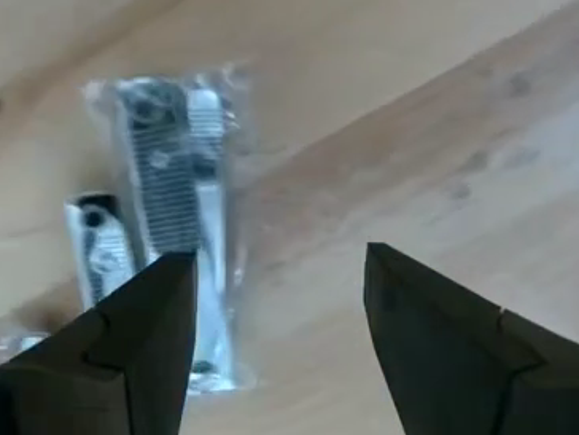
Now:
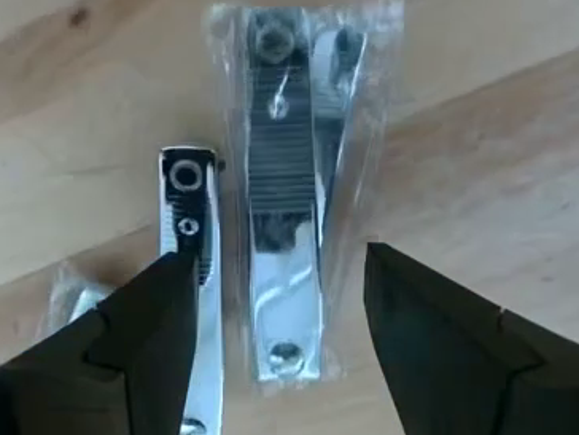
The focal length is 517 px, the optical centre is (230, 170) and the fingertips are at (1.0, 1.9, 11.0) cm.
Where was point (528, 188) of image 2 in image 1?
[400, 208]
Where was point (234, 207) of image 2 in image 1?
[137, 247]
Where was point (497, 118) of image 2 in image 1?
[360, 154]
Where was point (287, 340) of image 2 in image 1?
[202, 358]
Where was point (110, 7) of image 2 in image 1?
[19, 95]
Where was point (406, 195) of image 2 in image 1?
[299, 224]
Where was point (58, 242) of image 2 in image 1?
out of view
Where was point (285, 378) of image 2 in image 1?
[203, 392]
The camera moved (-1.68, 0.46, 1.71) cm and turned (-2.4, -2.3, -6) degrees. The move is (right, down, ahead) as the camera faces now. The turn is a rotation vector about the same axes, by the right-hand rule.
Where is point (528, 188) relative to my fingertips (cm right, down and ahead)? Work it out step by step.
Same point in image 1: (400, 208)
Lens distortion: small
Corrected for the turn = (400, 208) rotated by (2.4, 2.3, 6) degrees = (419, 206)
Parallax in x = 419 - 528 = -109 px
Pixels from centre = 419 - 230 = 189 px
Depth = (focal length * move right - pixels from centre * move ahead) / parallax = (517 * (-1.68) - 189 * 1.71) / (-109) = (-868.56 - 323.19) / (-109) = -1191.75 / (-109) = 10.9 cm
Right of the camera = (x - centre x) * depth / focal length = (528 - 230) * 10.9 / 517 = 6.3 cm
Down from the camera = (y - centre y) * depth / focal length = (188 - 170) * 10.9 / 517 = 0.4 cm
Offset = (right, down, depth) - fingertips = (6.3, 0.4, 10.9) - (1.0, 1.9, 11.0) = (5.3, -1.5, -0.1) cm
Between the fingers? no
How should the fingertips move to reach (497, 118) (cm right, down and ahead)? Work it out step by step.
Same point in image 1: (360, 154)
Lens distortion: small
Corrected for the turn = (360, 154) rotated by (2.4, 2.3, 6) degrees = (385, 147)
Parallax in x = 385 - 497 = -112 px
Pixels from centre = 385 - 230 = 155 px
Depth = (focal length * move right - pixels from centre * move ahead) / parallax = (517 * (-1.68) - 155 * 1.71) / (-112) = (-868.56 - 265.05) / (-112) = -1133.61 / (-112) = 10.1 cm
Right of the camera = (x - centre x) * depth / focal length = (497 - 230) * 10.1 / 517 = 5.2 cm
Down from the camera = (y - centre y) * depth / focal length = (118 - 170) * 10.1 / 517 = -1.0 cm
Offset = (right, down, depth) - fingertips = (5.2, -1.0, 10.1) - (1.0, 1.9, 11.0) = (4.2, -2.9, -0.9) cm
Between the fingers? no
